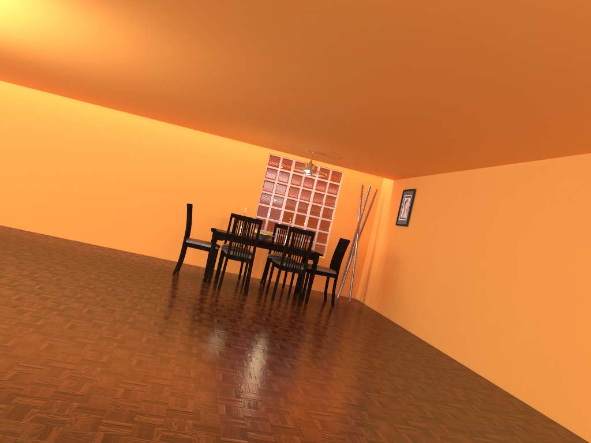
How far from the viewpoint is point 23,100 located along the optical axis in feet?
21.2

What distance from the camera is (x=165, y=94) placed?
4.61 metres

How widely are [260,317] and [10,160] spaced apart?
13.9 ft

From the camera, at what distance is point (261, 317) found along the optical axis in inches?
170

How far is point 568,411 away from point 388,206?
405 centimetres

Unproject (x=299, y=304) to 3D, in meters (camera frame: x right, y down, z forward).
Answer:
(0.04, 0.89, 5.46)

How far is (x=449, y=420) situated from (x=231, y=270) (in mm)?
4620

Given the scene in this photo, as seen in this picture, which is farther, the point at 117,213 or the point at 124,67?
the point at 117,213

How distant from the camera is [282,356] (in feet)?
10.5

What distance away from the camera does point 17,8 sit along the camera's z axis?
3.07 metres

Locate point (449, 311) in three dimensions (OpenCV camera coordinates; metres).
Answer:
(1.41, 0.82, 4.67)

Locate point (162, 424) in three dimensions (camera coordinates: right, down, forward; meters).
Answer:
(-0.48, 0.74, 1.86)

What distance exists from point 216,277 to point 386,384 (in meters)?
3.31

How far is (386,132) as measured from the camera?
4137 millimetres

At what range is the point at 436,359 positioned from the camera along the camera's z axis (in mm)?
4251

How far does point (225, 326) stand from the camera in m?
3.67

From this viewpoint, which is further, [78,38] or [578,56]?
[78,38]

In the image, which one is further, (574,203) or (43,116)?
(43,116)

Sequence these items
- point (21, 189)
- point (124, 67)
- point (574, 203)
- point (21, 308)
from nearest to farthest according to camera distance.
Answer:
point (21, 308), point (574, 203), point (124, 67), point (21, 189)

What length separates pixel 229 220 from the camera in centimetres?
695

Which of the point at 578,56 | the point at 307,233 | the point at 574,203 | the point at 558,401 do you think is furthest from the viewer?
the point at 307,233

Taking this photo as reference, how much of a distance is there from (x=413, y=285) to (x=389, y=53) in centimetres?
355

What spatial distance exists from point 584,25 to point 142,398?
2.15 m
